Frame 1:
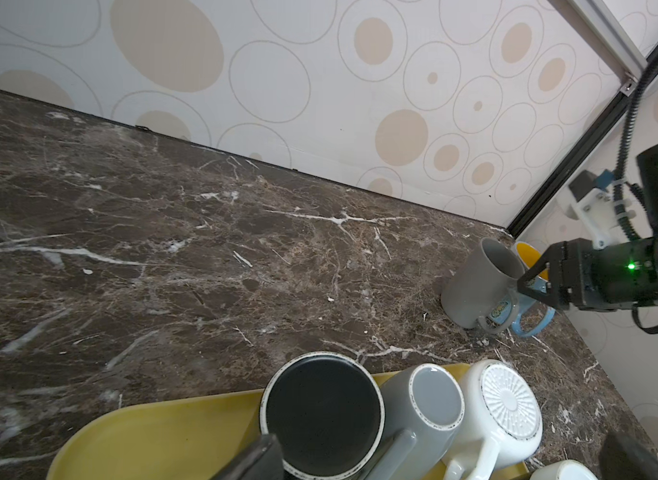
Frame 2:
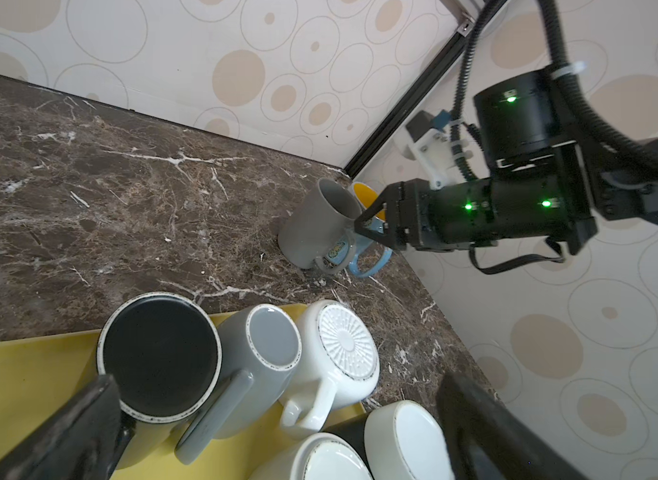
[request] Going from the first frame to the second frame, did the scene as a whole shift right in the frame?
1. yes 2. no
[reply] 2
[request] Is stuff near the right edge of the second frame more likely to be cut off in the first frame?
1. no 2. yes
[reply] 2
